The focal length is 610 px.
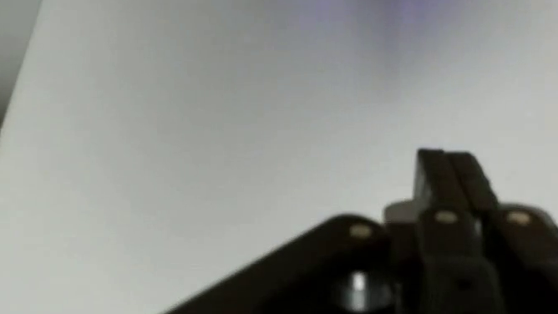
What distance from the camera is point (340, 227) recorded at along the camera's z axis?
12.6 centimetres

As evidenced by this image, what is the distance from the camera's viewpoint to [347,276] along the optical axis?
11.9 centimetres

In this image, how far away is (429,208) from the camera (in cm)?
13.3

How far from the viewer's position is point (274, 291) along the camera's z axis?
0.11 m

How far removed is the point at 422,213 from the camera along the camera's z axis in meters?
0.13
